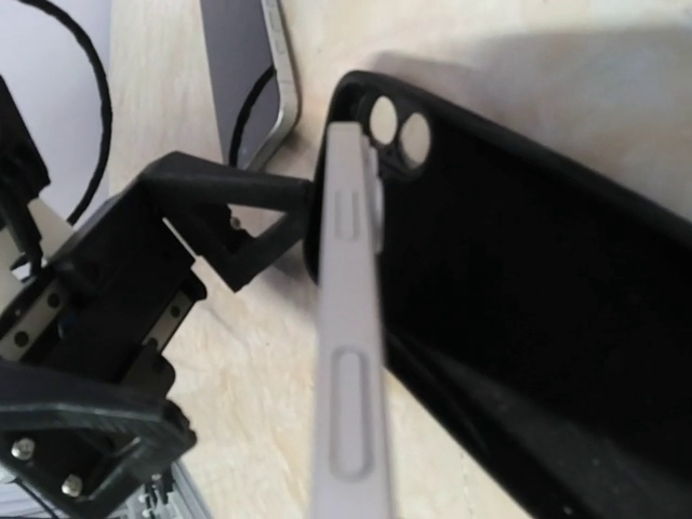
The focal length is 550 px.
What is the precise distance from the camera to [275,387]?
26.4 centimetres

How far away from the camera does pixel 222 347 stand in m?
0.327

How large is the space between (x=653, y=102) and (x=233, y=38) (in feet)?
0.673

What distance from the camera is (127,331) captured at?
0.692 feet

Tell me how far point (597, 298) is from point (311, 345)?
0.454 ft

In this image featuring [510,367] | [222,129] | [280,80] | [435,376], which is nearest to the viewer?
[510,367]

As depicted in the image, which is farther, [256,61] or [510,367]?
[256,61]

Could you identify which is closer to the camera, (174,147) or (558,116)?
(558,116)

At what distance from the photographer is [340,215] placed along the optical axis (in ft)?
0.302

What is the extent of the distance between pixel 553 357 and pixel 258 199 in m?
0.122

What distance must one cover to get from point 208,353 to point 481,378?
247mm

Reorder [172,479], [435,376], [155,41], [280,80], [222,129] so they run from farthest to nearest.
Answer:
1. [172,479]
2. [155,41]
3. [222,129]
4. [280,80]
5. [435,376]

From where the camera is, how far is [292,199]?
0.643 feet

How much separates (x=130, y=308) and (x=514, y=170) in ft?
0.523

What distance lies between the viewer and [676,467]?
0.314 ft

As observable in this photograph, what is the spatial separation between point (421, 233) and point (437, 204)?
1.1cm

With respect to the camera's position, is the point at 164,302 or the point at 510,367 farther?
the point at 164,302

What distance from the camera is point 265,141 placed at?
0.226 metres

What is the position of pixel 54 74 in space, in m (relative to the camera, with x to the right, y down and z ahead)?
(-0.358, -0.233, 0.625)

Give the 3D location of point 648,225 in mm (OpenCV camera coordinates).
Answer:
(59, -7, 98)

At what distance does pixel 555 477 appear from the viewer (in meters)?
0.123

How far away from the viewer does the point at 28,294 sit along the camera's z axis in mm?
192

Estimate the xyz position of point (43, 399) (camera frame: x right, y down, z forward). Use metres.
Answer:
(-0.079, 0.037, 0.135)
